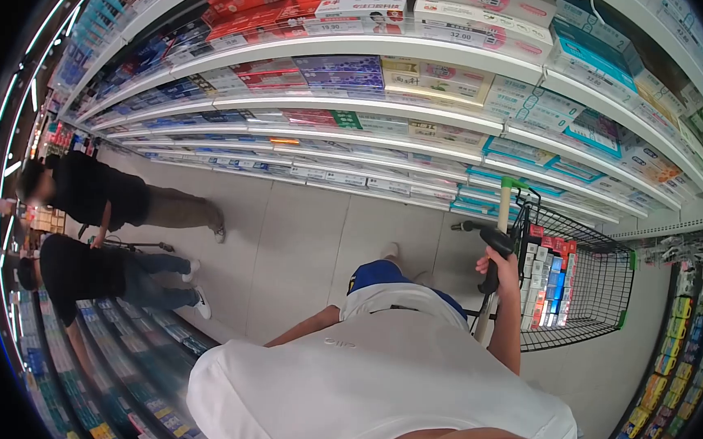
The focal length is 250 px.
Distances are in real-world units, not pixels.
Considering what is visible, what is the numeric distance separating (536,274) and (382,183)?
0.86m

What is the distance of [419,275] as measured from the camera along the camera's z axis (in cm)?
139.7

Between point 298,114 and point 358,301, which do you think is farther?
point 298,114

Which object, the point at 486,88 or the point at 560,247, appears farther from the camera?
the point at 560,247

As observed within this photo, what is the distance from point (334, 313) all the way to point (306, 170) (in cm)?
95.9

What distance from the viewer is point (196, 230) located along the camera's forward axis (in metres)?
1.77

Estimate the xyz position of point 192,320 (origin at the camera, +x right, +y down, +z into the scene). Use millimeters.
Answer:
(-1314, 823, 1635)

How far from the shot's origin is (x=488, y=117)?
1.599ft

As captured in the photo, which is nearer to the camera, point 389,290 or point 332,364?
point 332,364

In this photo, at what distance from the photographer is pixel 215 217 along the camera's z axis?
170.3 centimetres

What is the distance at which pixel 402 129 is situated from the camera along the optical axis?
2.283 feet

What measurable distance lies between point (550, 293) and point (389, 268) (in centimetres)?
66.1

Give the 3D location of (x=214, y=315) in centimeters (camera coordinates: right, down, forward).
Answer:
(-109.5, 76.5, 168.2)

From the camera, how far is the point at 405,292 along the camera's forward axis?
0.54 m

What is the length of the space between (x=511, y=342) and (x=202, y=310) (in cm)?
203.6

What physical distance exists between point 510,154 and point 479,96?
0.27 meters

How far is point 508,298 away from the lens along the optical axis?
0.44 meters

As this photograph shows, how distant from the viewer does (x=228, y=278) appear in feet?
5.61

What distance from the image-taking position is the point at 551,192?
2.486ft

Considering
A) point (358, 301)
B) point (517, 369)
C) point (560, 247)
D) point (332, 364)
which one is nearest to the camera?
point (332, 364)

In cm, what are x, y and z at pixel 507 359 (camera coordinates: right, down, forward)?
(31.6, 29.3, 38.6)

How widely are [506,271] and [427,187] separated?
2.469 ft

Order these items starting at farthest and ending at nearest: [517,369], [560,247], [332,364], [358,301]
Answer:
[560,247], [358,301], [517,369], [332,364]
